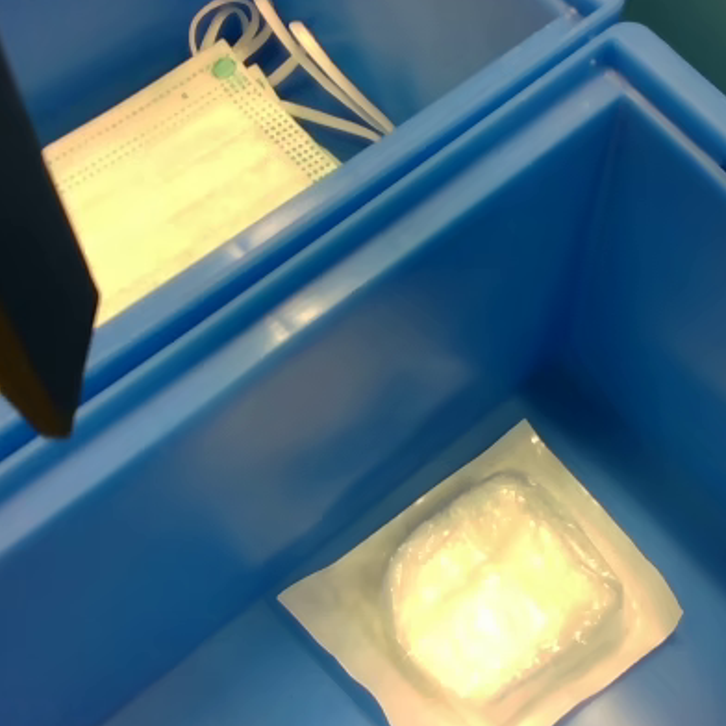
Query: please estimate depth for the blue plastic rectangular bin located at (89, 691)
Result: I'd say 0.27 meters.
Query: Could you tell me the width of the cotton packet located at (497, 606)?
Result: I'd put it at 0.08 meters.
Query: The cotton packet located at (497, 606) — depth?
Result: The camera is 0.30 meters from the cotton packet located at (497, 606).
